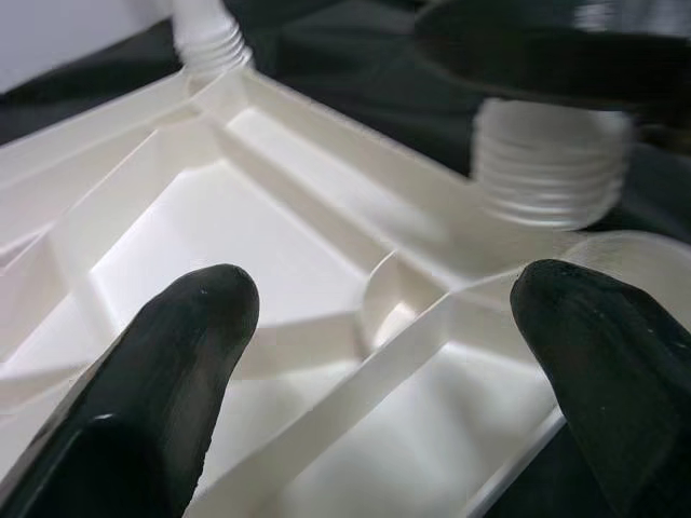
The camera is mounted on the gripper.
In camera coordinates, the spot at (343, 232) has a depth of 21.2 cm.
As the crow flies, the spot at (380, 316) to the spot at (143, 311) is 12.8 cm.
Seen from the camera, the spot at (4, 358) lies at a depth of 20.9 cm.
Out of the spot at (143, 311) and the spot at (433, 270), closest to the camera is the spot at (143, 311).
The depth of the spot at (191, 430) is 6.5 cm.
